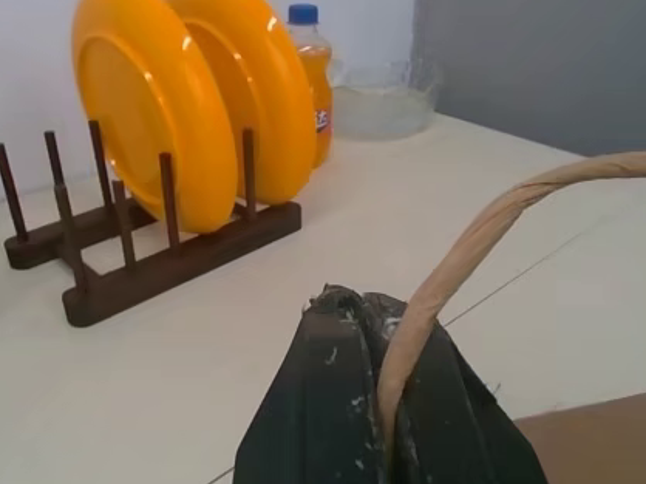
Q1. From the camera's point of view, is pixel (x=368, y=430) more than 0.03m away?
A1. Yep

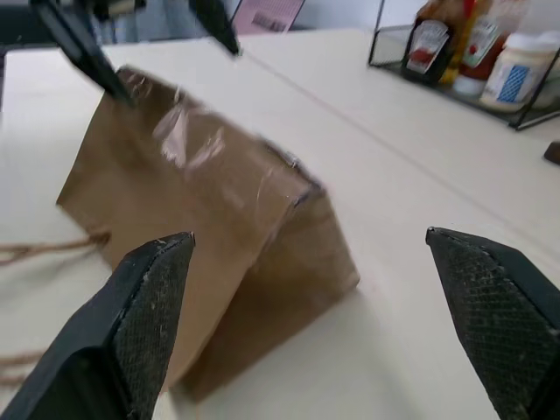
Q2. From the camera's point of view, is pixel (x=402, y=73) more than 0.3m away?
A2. Yep

